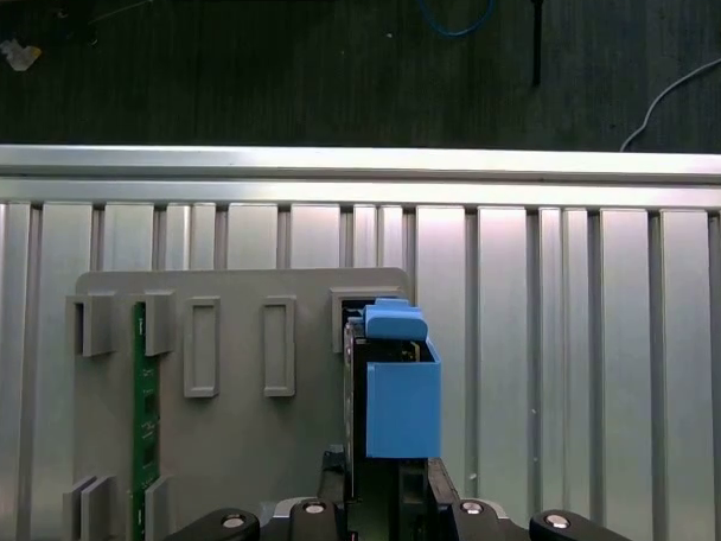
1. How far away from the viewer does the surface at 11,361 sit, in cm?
28.7
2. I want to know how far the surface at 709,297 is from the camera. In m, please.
0.303
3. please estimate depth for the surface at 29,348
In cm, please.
28.8
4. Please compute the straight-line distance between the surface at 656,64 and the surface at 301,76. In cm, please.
89.5
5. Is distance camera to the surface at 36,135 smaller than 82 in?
Yes.
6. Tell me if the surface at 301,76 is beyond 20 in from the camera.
Yes.
